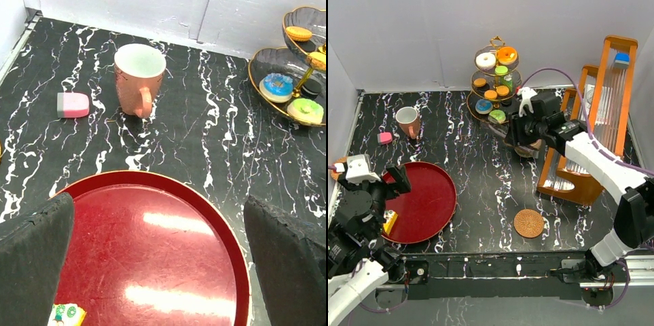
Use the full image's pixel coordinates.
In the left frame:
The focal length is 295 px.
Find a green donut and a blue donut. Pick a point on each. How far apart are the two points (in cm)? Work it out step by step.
Green donut: at (305, 108), depth ≈ 55.8 cm
Blue donut: at (278, 85), depth ≈ 60.1 cm
Offset in the image plane ≈ 6.8 cm
Depth offset = 60.1 - 55.8 = 4.3 cm
Straight-line distance = √(offset in the image plane² + depth offset²) = √(6.8² + 4.3²) = 8.0 cm
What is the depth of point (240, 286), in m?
0.386
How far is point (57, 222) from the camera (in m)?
0.124
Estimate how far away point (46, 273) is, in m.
0.112
